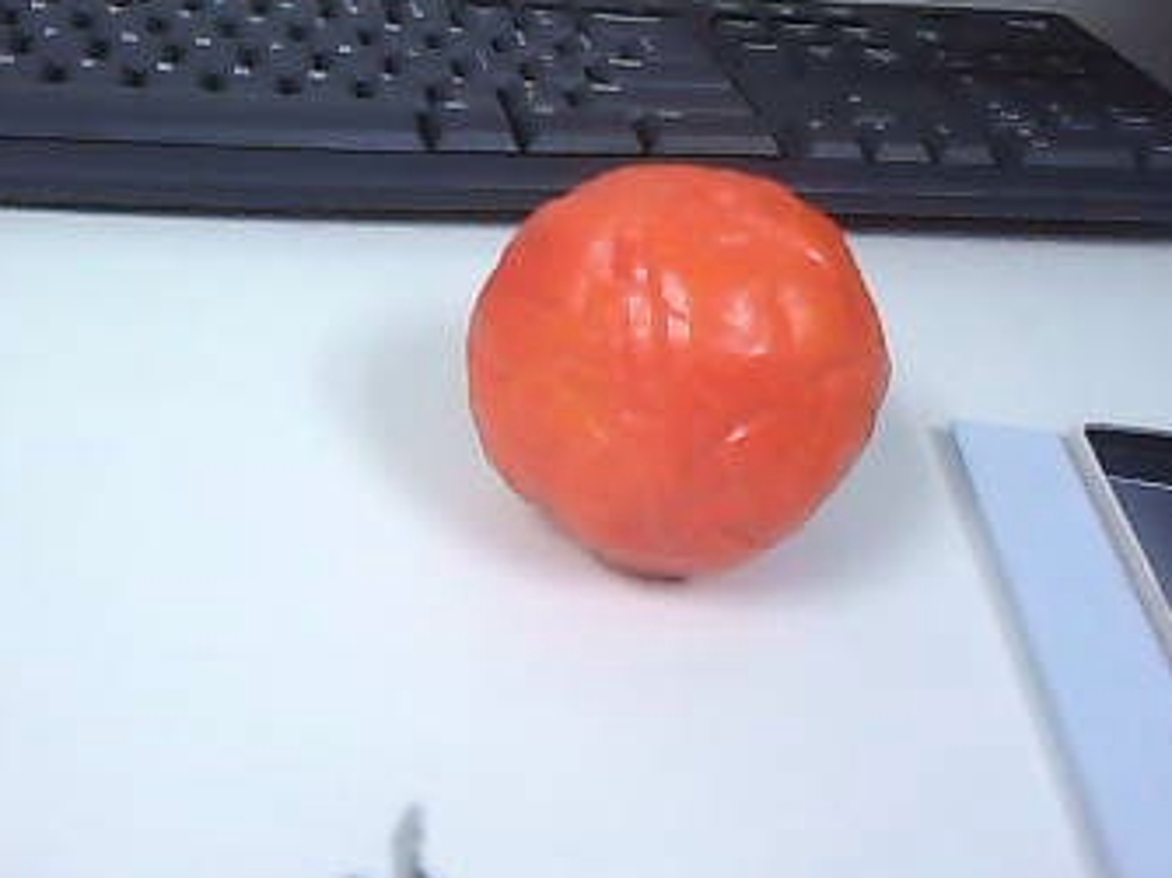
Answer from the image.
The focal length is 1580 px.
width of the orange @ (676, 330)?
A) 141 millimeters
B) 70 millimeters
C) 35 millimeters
B

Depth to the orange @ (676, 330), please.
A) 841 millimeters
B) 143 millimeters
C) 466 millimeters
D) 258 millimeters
D

